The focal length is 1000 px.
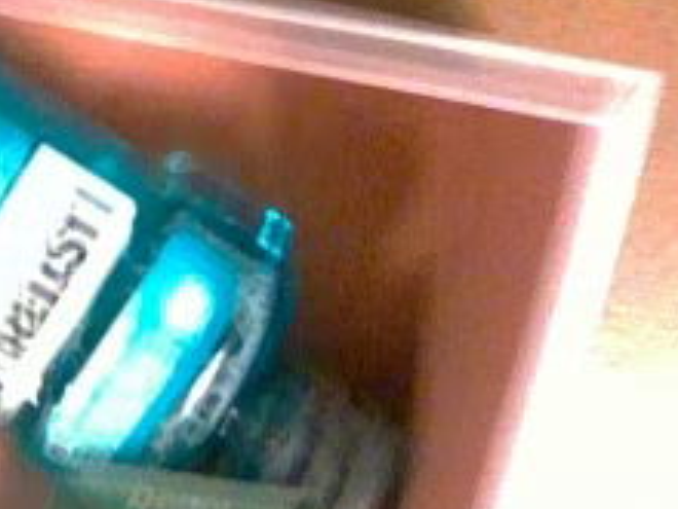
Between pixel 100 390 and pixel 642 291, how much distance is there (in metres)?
0.130

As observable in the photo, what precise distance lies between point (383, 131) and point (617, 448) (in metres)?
0.099

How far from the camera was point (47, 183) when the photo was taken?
0.657ft

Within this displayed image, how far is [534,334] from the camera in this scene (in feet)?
0.541

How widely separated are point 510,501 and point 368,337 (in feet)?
0.277

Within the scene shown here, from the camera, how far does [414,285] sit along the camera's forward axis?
0.810 ft

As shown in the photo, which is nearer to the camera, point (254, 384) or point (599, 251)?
point (599, 251)

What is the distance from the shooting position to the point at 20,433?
0.218 m

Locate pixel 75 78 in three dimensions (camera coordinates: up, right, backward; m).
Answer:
(0.041, -0.062, -0.228)

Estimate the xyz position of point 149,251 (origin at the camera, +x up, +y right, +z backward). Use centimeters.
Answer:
(0.1, -3.9, -20.4)

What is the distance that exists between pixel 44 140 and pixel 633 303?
0.144 metres

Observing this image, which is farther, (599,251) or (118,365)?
(118,365)

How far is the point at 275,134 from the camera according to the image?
23.6 centimetres

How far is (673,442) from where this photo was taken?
265 mm

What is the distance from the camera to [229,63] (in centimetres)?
23.0

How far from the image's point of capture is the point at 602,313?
0.255m

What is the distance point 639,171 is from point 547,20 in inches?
1.62

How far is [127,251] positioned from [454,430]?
0.073 metres

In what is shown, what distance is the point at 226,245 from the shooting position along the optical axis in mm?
207

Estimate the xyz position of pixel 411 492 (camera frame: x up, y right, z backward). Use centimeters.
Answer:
(-5.1, 1.4, -22.5)
